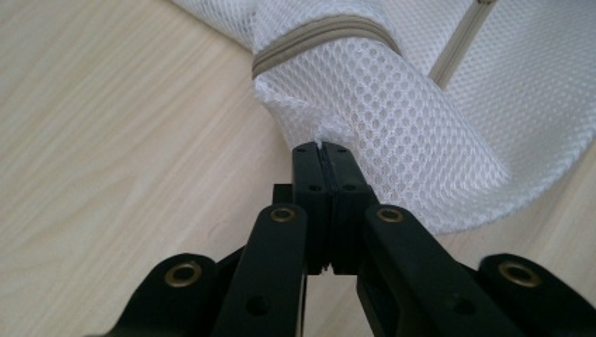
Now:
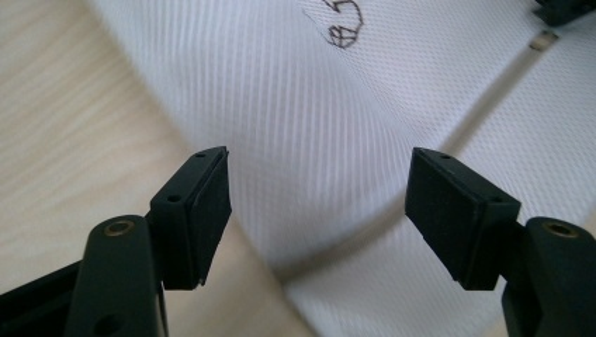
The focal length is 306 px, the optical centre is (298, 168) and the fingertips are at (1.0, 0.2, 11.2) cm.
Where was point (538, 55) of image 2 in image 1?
[488, 7]
